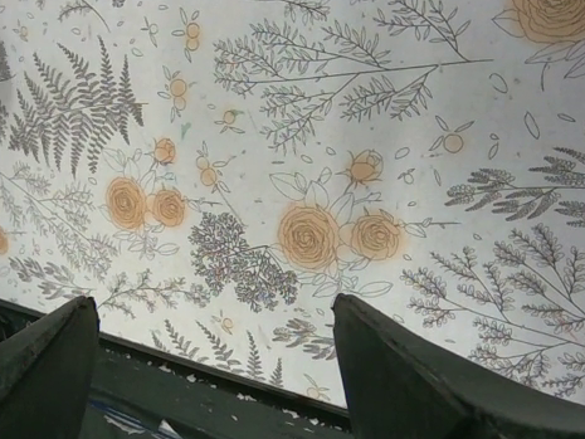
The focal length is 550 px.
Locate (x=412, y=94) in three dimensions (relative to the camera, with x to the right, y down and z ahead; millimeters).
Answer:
(59, -63, 288)

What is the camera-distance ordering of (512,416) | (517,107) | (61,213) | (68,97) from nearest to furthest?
1. (512,416)
2. (517,107)
3. (68,97)
4. (61,213)

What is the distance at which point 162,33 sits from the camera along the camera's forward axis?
0.346 m

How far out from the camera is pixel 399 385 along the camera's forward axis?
0.097 meters

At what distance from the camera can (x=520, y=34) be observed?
0.262 m

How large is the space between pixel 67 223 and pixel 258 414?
215 millimetres

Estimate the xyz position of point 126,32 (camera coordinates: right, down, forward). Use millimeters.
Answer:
(-112, -127, 359)

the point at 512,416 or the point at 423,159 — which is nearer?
the point at 512,416

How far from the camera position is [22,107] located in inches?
16.62

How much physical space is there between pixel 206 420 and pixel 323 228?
0.185 m

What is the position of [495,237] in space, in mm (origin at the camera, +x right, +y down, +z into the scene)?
(99, 9, 285)

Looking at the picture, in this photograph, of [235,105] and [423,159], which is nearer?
[423,159]

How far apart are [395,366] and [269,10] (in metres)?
0.259

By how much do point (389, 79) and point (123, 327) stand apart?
0.277 m

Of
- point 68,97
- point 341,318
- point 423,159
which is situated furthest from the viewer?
point 68,97

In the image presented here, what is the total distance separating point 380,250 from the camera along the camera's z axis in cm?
31.3

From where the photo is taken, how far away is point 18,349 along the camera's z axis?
3.68 inches

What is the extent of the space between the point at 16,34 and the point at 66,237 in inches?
6.50

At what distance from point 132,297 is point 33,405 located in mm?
330

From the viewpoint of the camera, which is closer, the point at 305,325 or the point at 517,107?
the point at 517,107

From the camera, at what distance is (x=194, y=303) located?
15.11 inches

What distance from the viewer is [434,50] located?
0.278 m

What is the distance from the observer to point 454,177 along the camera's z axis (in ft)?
0.943
